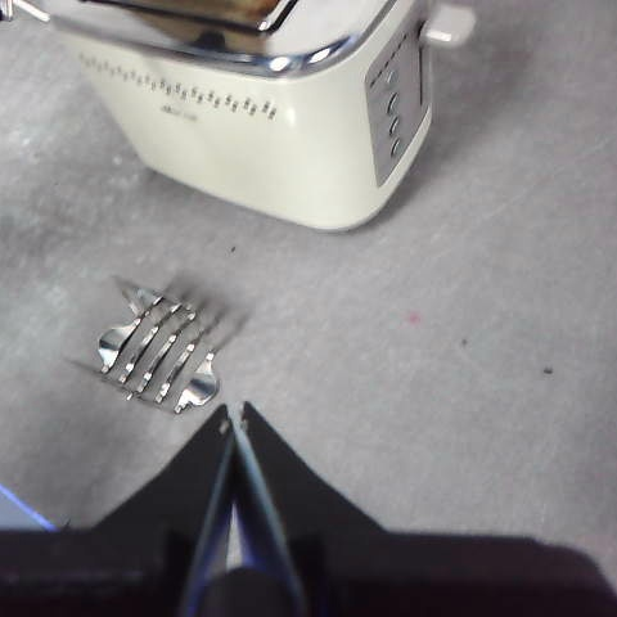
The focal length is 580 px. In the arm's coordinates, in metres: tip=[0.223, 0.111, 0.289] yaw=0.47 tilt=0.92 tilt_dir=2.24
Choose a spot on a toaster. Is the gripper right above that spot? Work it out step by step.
Toaster: at (289, 108)
Going straight down, the gripper lands at: (341, 576)
Gap right in the picture: about 0.002 m
Gap up in the picture: about 0.227 m
Picture right, in the arm's axes = (cos(yaw), sin(yaw)) = (cos(0.47), sin(0.47)) = (0.892, 0.453)
Picture up, in the arm's axes = (-sin(yaw), cos(yaw)) = (-0.453, 0.892)
Move = gap right * picture right + gap up * picture up = 0.002 * (0.892, 0.453) + 0.227 * (-0.453, 0.892) = (-0.101, 0.203) m
Target = tip + move = (0.223, 0.111) + (-0.101, 0.203) = (0.122, 0.314) m
Distance to move = sqrt((-0.101)^2 + 0.203^2) = 0.227 m
Lined up (within 0.02 m)? 0.227 >= 0.02, so no
